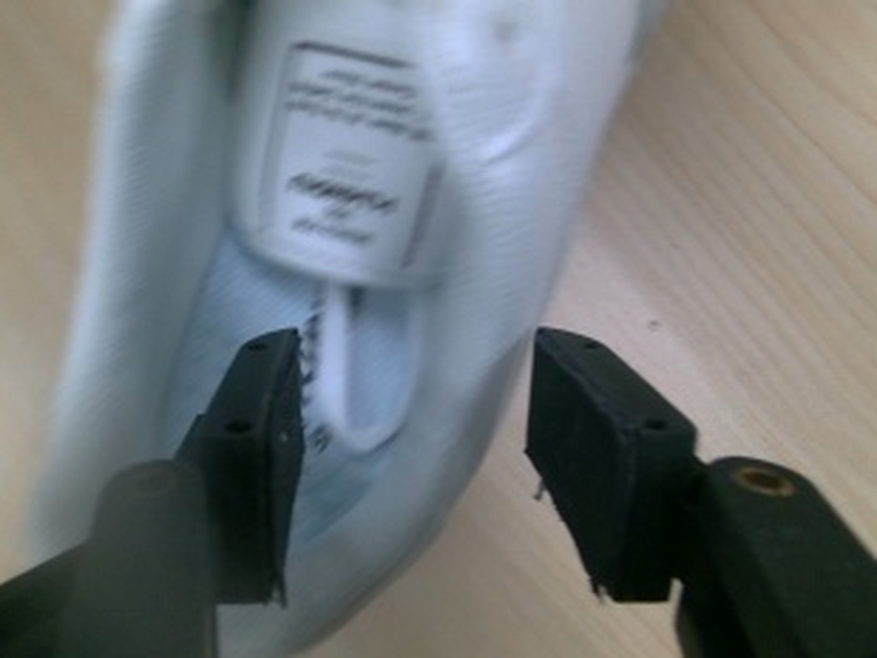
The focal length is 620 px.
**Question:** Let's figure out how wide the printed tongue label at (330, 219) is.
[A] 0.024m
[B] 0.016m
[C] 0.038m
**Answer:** [C]

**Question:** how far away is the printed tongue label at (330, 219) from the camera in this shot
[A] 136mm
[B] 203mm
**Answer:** [A]

